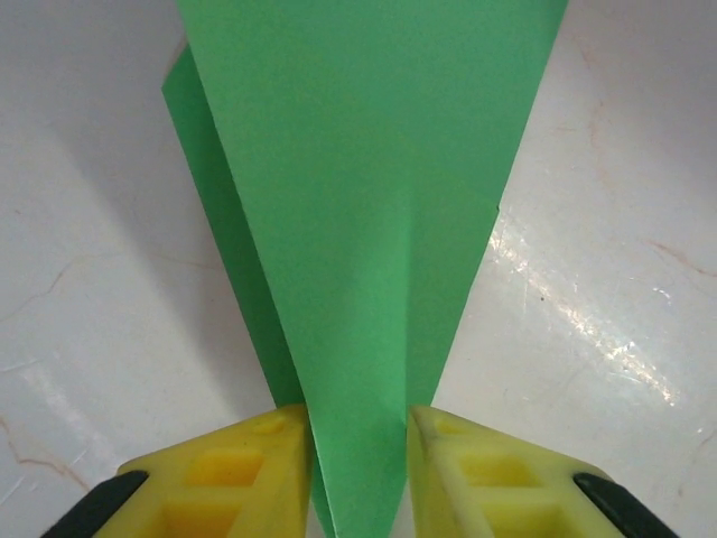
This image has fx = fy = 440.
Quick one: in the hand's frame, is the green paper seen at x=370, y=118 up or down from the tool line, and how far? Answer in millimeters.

It's 55 mm up in the gripper's frame.

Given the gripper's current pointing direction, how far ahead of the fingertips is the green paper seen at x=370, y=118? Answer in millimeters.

57 mm ahead.

